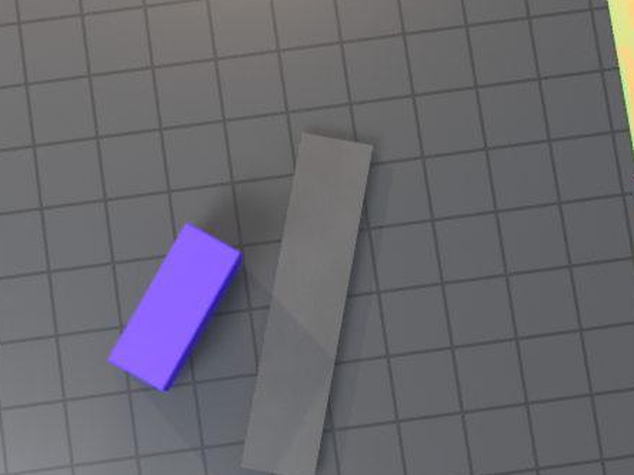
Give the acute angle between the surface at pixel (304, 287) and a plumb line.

90°

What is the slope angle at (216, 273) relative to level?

1°

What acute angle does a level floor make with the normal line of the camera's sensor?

80°

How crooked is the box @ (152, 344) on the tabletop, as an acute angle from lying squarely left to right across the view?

61°

